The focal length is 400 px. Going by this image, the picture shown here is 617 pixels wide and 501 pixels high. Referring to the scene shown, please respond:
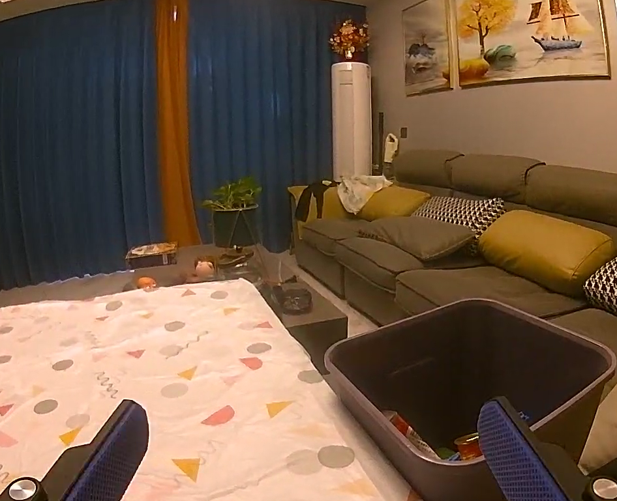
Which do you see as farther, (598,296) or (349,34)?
(349,34)

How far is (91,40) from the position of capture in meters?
2.733

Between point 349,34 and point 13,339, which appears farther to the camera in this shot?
point 349,34

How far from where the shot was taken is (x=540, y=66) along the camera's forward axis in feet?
6.056

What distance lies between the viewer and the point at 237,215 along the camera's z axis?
4.911 feet

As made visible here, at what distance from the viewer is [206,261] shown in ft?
5.198

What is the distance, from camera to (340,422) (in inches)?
14.25

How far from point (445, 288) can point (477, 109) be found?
154.3cm

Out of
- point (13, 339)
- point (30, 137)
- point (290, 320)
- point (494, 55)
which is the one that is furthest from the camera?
point (30, 137)

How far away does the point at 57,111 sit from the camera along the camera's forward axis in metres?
2.749

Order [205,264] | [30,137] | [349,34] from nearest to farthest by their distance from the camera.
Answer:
[205,264] < [30,137] < [349,34]

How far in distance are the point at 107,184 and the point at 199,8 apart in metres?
1.724

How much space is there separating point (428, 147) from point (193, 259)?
2.032m

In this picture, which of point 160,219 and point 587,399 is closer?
point 587,399

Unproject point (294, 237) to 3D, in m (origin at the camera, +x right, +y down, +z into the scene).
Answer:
(-0.108, -0.101, 3.109)

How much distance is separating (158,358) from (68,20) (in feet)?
11.685

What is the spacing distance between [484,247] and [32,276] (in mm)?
3408

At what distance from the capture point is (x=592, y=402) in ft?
0.888

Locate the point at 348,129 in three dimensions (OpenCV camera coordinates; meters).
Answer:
(0.344, -1.060, 3.397)

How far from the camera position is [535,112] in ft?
6.436

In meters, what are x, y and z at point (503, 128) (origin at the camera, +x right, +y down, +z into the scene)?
(1.197, -0.786, 2.227)

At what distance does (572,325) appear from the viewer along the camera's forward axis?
3.629 ft

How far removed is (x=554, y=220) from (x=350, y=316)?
1.183 meters
